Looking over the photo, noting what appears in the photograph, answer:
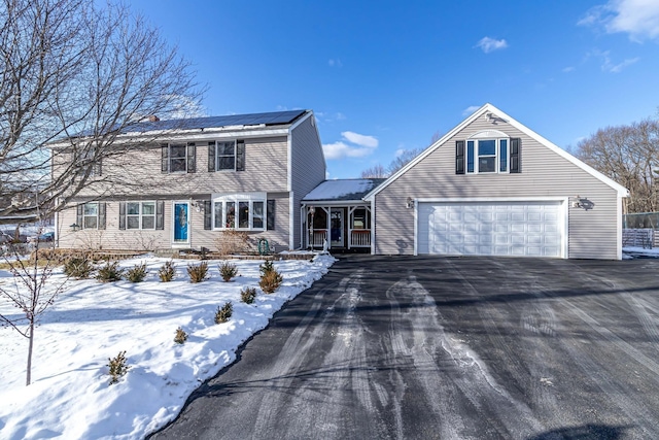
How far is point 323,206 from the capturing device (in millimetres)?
15008

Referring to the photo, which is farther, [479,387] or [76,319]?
[76,319]

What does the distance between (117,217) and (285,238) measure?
8.50 metres

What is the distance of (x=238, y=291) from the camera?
21.0 feet

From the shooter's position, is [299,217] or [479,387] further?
[299,217]

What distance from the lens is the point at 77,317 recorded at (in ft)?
16.5

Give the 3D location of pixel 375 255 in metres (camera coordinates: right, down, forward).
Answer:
(1.99, 1.52, 13.05)

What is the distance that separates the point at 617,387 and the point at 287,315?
14.1 ft

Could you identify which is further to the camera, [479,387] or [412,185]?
[412,185]

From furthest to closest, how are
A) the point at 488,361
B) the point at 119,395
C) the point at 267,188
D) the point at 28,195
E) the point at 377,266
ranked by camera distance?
the point at 267,188 → the point at 377,266 → the point at 28,195 → the point at 488,361 → the point at 119,395

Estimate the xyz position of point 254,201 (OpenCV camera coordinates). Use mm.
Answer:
(-3323, -825, 13352)

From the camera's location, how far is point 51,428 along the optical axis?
238 centimetres

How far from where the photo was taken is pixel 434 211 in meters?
12.9

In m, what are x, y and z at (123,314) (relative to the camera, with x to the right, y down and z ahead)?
(-3.54, 1.62, 5.14)

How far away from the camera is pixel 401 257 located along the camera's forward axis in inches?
488

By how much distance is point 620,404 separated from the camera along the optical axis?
9.00 feet

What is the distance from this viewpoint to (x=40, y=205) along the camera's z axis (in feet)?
18.2

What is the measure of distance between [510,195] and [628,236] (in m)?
10.6

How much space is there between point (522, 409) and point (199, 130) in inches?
549

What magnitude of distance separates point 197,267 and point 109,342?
3.73m

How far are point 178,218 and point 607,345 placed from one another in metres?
14.8

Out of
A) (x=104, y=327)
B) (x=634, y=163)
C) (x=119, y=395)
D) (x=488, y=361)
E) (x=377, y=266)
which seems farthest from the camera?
(x=634, y=163)

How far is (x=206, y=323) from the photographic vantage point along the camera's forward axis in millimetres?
4656
